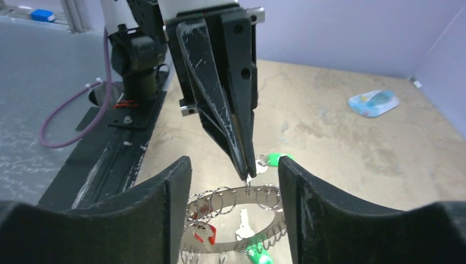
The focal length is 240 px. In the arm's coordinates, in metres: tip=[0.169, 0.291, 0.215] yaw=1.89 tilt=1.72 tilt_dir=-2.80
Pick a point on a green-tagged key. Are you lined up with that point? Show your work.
Green-tagged key: pixel (271, 164)
Spot straight below the gripper: below the image
Gap right in the image: about 0.084 m
Gap up in the image: about 0.172 m
Image right, in the arm's axes = (cos(yaw), sin(yaw)) = (cos(1.89), sin(1.89)) = (-0.314, 0.949)
Image up, in the arm's axes = (-sin(yaw), cos(yaw)) = (-0.949, -0.314)
Move = gap right * image right + gap up * image up = 0.084 * (-0.314, 0.949) + 0.172 * (-0.949, -0.314) = (-0.190, 0.026) m
Target = tip + move = (0.169, 0.291) + (-0.190, 0.026) = (-0.021, 0.317) m
Distance to move = sqrt((-0.190)^2 + 0.026^2) = 0.192 m
Lined up (within 0.02 m)? 0.192 >= 0.02, so no
